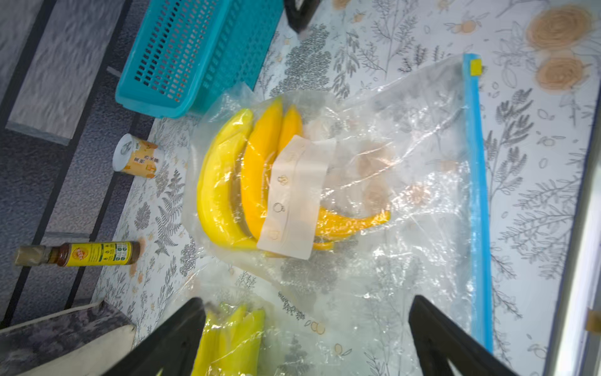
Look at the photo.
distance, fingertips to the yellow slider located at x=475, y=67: 242 mm
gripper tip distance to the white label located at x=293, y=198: 118 mm
